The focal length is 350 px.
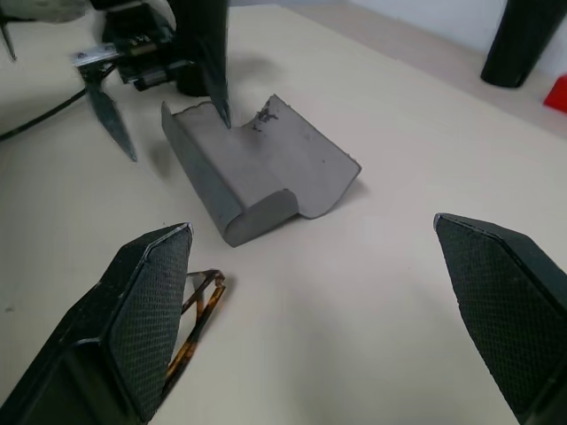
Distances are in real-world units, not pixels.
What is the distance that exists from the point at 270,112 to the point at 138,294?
29.9 cm

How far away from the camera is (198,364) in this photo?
182 millimetres

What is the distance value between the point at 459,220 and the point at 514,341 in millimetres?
32

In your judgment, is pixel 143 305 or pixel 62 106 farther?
pixel 62 106

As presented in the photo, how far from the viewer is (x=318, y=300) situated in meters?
0.211

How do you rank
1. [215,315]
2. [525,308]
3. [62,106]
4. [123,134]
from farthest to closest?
[62,106] → [123,134] → [215,315] → [525,308]

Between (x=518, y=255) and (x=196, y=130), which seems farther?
(x=196, y=130)

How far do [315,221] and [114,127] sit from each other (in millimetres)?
166

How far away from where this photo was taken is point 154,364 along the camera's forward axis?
7.1 centimetres

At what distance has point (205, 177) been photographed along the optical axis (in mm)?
255

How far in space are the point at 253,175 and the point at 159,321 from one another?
0.747 ft

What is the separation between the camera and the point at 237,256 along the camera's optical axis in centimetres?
23.5

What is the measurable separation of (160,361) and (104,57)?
0.263m

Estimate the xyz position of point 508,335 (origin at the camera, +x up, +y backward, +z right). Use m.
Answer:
(-0.024, -0.069, 0.045)

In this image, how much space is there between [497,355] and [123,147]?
0.862 ft

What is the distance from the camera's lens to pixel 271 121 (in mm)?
337

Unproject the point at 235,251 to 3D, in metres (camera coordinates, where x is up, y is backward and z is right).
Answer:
(-0.026, -0.238, -0.032)

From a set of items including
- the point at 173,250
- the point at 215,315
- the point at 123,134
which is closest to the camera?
the point at 173,250

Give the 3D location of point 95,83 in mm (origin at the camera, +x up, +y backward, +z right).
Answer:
(98, -262, -141)

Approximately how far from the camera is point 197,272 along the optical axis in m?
0.219

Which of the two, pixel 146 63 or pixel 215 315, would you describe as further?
pixel 146 63

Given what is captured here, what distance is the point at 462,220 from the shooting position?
0.299 ft

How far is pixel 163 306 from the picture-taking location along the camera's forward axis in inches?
3.04
